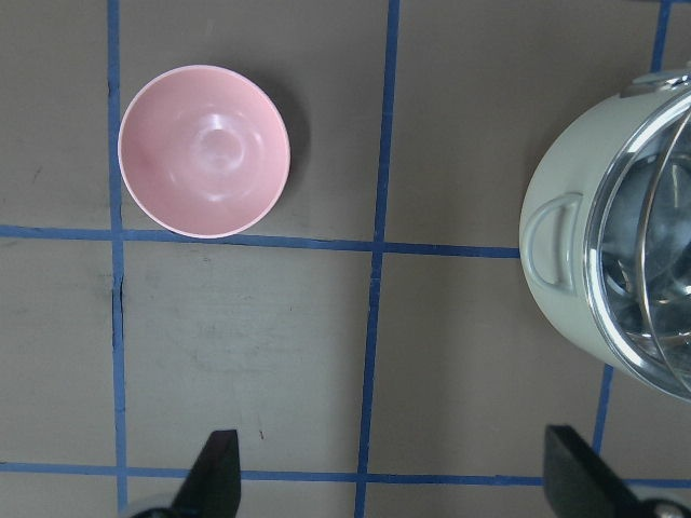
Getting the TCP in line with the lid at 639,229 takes 184 mm to the right and 60 mm up.
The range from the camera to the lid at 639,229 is 337 mm.
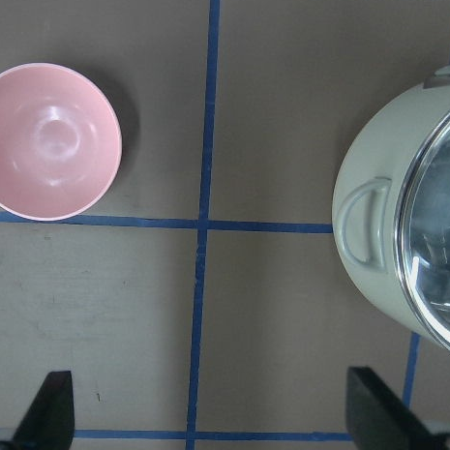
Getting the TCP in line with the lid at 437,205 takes 242 mm to the right and 42 mm up.
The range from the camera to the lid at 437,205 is 426 mm.
